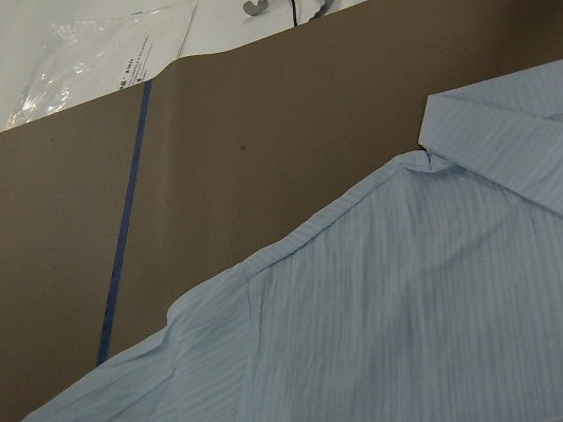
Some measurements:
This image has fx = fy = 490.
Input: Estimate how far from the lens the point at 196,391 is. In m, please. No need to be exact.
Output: about 0.34 meters
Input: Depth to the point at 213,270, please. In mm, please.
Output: about 377 millimeters
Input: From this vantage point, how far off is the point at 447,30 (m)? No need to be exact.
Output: about 0.37 meters
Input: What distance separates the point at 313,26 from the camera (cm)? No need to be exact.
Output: about 44 centimeters
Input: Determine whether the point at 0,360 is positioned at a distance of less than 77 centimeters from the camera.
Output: yes
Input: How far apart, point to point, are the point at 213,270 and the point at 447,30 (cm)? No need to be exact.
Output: about 25 centimeters
